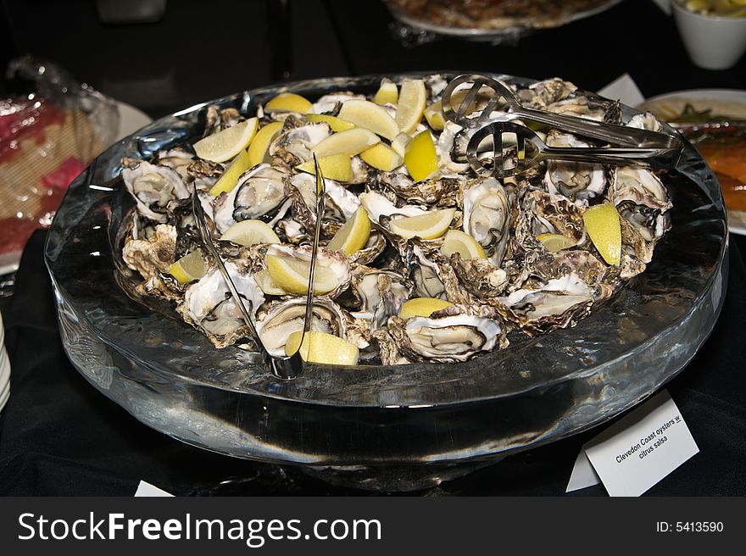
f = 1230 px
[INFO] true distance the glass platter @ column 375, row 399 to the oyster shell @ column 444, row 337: 8.1 centimeters
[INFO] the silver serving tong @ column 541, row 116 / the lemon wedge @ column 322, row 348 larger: The silver serving tong
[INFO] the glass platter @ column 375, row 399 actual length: 49.2 centimeters
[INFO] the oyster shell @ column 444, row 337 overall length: 8.6 centimeters
